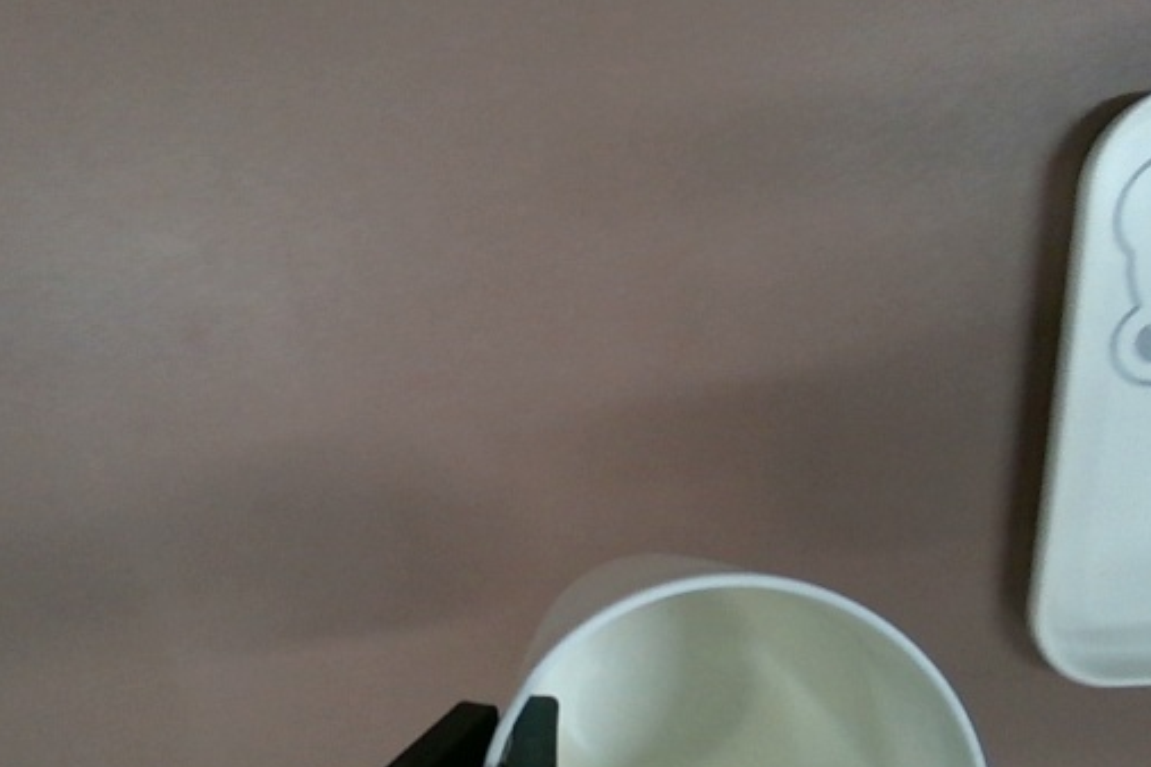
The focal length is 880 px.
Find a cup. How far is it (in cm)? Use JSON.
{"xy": [745, 695], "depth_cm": 21.1}
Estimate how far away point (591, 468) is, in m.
0.33
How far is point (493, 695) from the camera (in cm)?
35.6
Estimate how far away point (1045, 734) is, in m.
0.36
